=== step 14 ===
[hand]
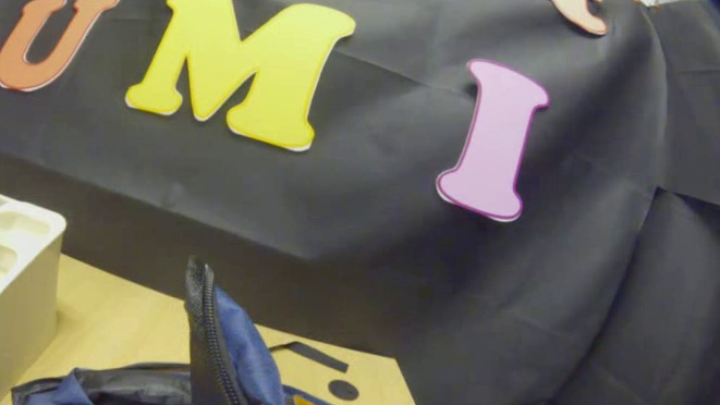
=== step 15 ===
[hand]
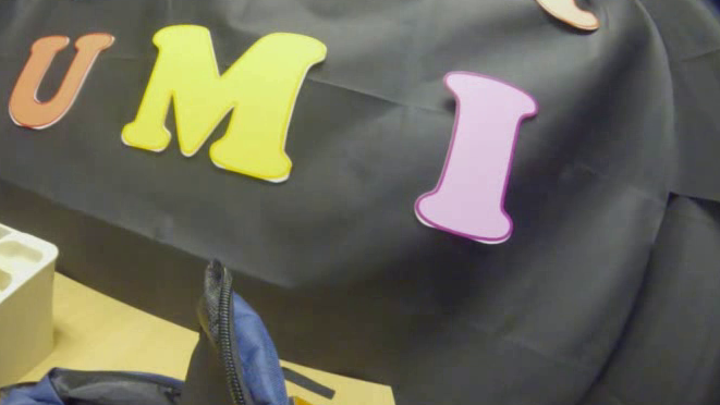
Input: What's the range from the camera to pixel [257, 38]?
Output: About 59.9 centimetres.
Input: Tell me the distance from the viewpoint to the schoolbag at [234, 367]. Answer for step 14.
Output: About 11.5 centimetres.
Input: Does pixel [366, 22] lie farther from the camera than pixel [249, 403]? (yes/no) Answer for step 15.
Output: Yes.
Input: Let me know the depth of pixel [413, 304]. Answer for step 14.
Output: About 63.3 centimetres.
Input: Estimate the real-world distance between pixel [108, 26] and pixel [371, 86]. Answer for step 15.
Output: About 63.5 centimetres.
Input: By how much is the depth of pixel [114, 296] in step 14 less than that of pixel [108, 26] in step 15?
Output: 9.3 centimetres.
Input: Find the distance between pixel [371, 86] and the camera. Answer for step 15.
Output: About 59.1 centimetres.
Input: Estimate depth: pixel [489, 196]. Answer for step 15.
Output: About 55.2 centimetres.
